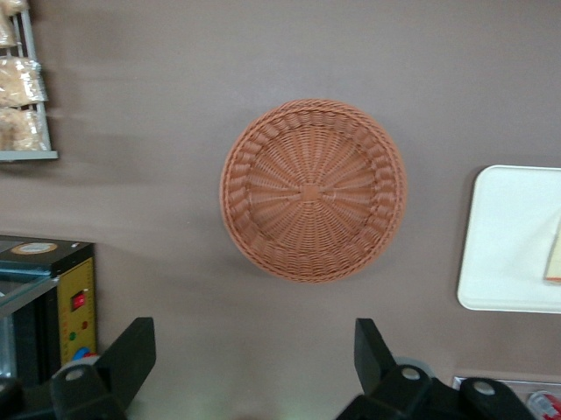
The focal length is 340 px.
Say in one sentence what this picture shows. A robot gripper's view of a grey surface with a round woven item near the middle and several other objects around the edges.
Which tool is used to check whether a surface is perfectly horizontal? A spirit level
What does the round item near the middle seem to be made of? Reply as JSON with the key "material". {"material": "woven wicker or a wicker-like material"}
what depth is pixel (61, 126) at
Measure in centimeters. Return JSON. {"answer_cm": 57.2}
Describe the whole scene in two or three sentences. A plain grey surface holds a round brown woven item near the centre, with part of a white tray on the right. On the left are clear-wrapped packages on a grey rack and a black and yellow machine with a red switch. Two dark gripper fingers reach in from the bottom edge.
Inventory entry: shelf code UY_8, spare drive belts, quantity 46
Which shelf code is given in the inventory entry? UY_8
